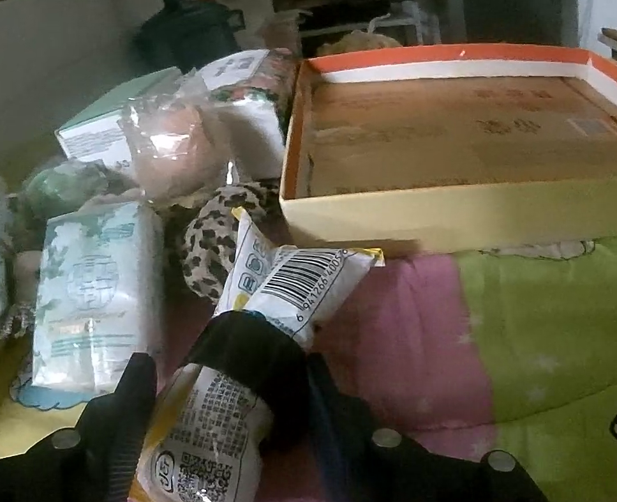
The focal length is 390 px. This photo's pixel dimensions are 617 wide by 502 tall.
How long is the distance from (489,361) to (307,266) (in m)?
0.07

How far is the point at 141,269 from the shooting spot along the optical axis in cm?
14.2

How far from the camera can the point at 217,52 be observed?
92.7 centimetres

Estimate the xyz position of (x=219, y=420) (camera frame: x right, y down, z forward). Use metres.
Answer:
(-0.021, 0.043, 0.090)

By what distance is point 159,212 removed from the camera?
0.18 metres

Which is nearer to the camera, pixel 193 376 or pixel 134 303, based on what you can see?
pixel 193 376

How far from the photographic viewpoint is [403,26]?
71.63 inches

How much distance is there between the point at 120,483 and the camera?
0.06m

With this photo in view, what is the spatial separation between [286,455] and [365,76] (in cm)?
31.2

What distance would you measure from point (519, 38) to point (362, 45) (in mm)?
1066

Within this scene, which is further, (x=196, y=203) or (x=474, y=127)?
(x=474, y=127)

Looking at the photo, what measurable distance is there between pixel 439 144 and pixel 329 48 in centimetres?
131.8

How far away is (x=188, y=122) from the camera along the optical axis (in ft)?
0.58

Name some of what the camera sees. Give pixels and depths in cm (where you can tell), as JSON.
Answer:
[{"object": "cartoon quilt", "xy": [557, 335], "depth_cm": 12.4}, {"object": "tissue pack", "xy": [95, 310], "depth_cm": 13.2}, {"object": "clear bag", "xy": [168, 144]}, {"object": "shallow orange-rimmed cardboard box", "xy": [494, 207], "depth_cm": 14.5}]

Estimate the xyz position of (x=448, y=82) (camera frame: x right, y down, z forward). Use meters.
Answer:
(0.129, -0.145, 0.309)

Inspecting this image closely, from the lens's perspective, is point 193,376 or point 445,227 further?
point 445,227

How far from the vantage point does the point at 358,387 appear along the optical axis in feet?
0.41

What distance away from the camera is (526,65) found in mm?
302
